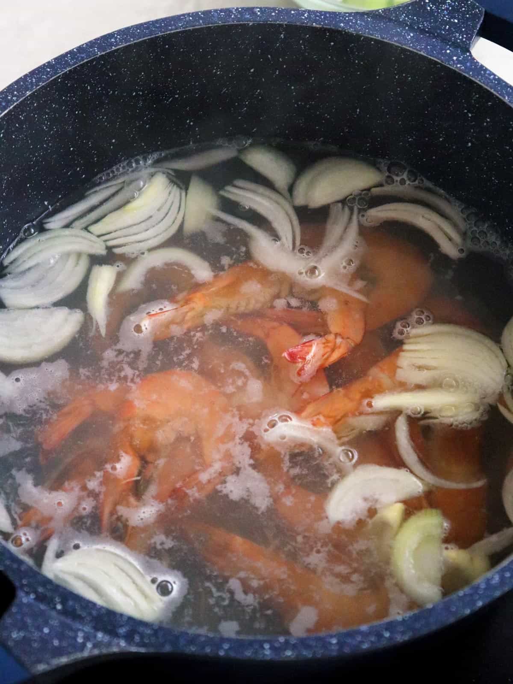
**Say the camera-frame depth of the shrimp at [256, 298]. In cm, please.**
It's about 48.2 centimetres away.

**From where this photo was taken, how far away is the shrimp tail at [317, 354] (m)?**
About 0.462 metres from the camera.

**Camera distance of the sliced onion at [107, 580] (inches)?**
Maybe 16.2 inches.

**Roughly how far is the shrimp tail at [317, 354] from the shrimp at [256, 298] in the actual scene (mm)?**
Around 42 millimetres.

